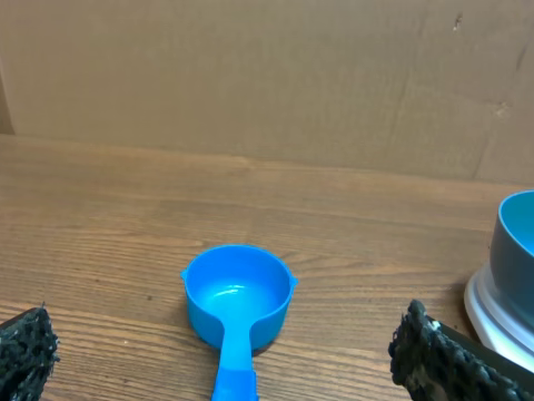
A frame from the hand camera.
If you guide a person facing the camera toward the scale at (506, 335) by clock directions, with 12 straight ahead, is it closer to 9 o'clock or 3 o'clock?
9 o'clock

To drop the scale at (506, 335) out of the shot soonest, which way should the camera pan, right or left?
left

